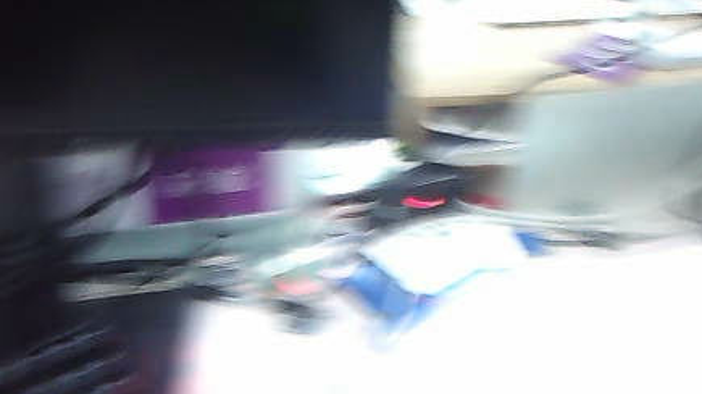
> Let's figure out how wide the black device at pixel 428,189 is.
approximately 4.8cm
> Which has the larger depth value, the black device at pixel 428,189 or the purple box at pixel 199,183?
the black device
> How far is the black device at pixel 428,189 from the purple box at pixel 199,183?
approximately 22.5cm
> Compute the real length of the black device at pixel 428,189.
approximately 9.9cm
